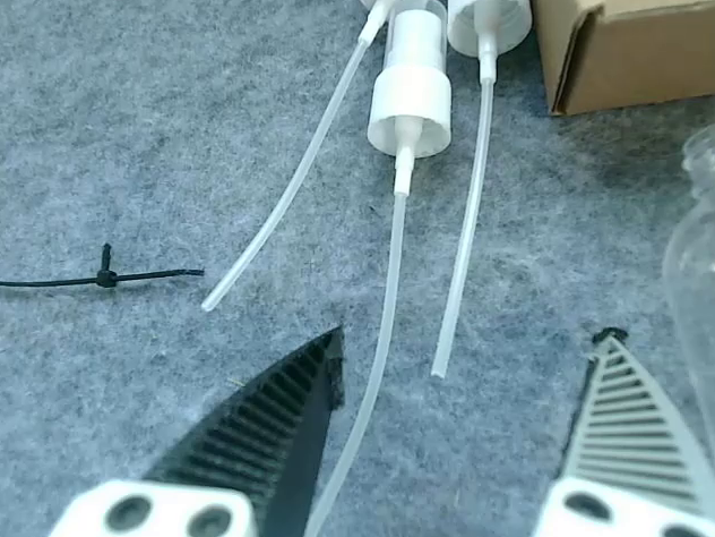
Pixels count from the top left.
the loose spray tops @ (411, 93) / the spot at pixel (123, 365) distance (cm): 11.6
distance to the spot at pixel (111, 78) minus distance to the loose spray tops @ (411, 93) (cm): 4.8
the spot at pixel (509, 227) distance from viewpoint (cm): 14.1
the spot at pixel (711, 81) distance from lens (cm): 12.9
more distant: the spot at pixel (661, 237) or the spot at pixel (459, 101): spot at pixel (459, 101)
the spot at pixel (123, 365) distance to camera (cm): 15.7
the spot at pixel (542, 156) camera range (cm): 14.3
measured distance the spot at pixel (459, 101) to the spot at pixel (711, 81) (cm): 6.4
